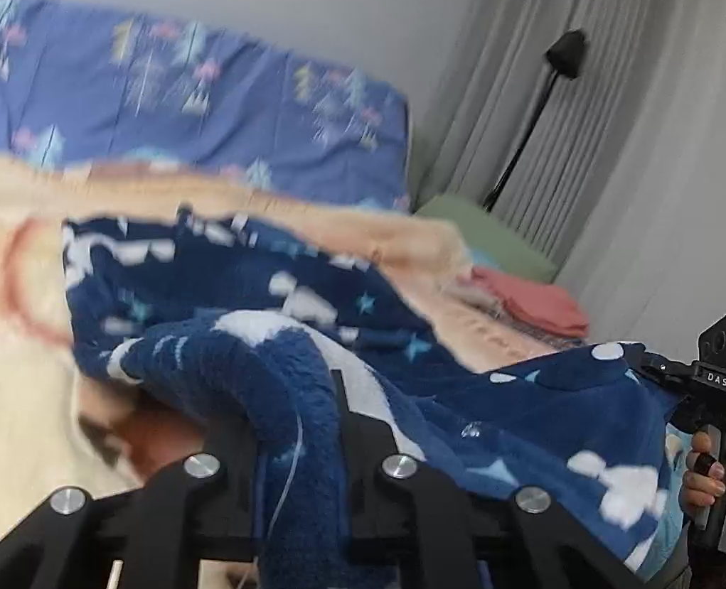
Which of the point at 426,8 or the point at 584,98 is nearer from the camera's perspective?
the point at 584,98

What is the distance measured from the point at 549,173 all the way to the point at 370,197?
0.644m

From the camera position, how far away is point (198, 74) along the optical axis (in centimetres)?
108.1

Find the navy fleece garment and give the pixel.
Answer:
(295, 317)

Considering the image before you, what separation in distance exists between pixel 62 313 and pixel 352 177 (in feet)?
3.786

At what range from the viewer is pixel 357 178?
141.0cm

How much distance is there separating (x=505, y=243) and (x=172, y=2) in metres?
1.313

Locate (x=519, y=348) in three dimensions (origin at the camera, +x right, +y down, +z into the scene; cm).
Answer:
(26.0, 9.0, 68.8)

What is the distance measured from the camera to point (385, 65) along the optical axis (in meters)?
1.600

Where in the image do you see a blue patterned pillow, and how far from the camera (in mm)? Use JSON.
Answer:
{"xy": [181, 89], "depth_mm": 1061}

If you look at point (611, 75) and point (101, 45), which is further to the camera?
point (611, 75)

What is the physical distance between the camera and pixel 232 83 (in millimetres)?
1152

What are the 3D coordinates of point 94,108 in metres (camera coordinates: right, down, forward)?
(-0.697, -0.494, 0.921)

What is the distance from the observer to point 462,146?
1.716m

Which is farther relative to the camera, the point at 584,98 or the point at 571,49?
the point at 584,98

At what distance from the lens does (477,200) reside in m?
1.676

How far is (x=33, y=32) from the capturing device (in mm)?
775

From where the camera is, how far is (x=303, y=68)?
1.286m

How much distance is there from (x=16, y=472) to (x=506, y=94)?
1.793 metres
